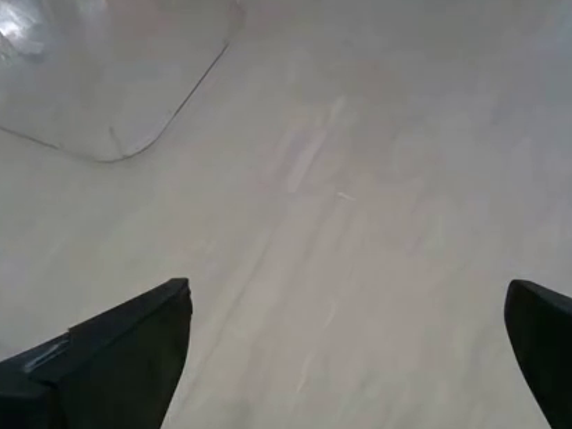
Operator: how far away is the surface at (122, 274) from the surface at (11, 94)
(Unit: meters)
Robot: My estimate is 0.139 meters.
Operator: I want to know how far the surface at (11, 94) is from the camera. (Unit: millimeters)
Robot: Maybe 256 millimeters.
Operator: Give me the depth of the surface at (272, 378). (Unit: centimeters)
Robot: I'd estimate 17.3 centimeters.
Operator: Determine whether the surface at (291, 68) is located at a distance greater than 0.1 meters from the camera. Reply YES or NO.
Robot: YES
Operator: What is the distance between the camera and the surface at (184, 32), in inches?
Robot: It's 11.2 inches away.
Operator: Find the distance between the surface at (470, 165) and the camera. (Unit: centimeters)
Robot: 22.7 centimeters or so.
